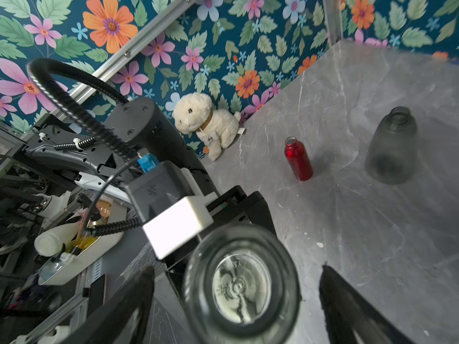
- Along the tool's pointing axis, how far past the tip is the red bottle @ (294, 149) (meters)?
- Roughly 0.338 m
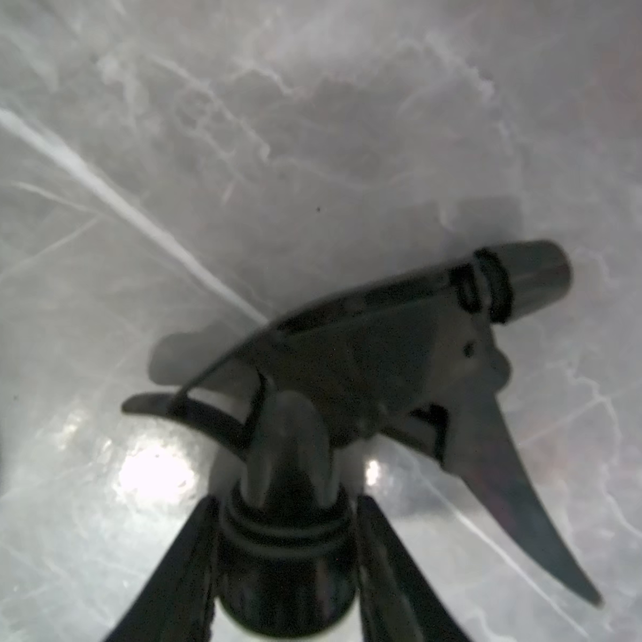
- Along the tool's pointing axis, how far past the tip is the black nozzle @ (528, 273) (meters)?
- Roughly 0.009 m
